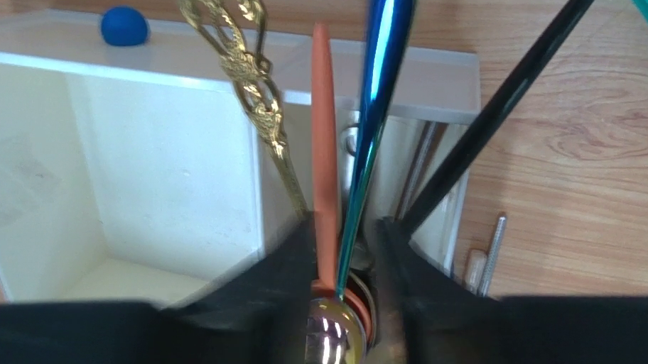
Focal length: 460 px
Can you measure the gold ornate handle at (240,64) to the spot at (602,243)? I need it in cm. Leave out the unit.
19.1
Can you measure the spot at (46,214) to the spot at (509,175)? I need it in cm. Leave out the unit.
25.2
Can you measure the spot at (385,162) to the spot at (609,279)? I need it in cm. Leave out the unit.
12.9
